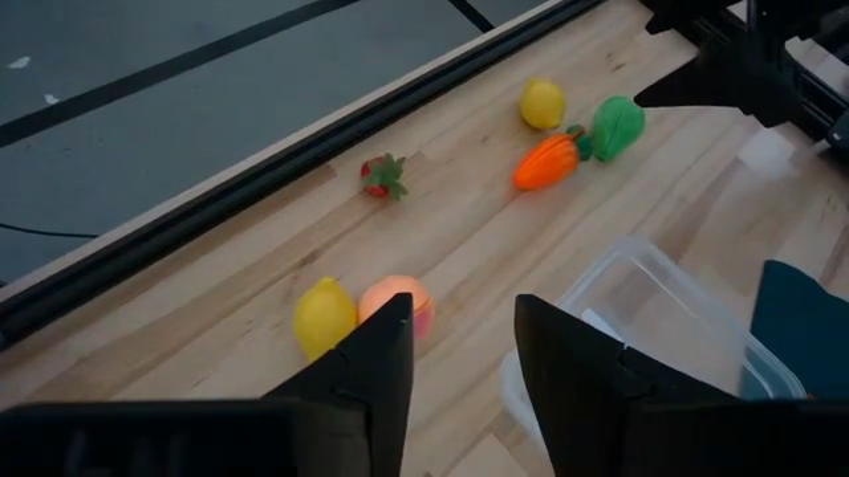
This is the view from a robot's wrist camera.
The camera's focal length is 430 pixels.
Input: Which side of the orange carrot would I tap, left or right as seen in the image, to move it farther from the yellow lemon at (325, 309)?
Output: left
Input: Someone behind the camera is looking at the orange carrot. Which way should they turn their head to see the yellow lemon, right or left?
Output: left
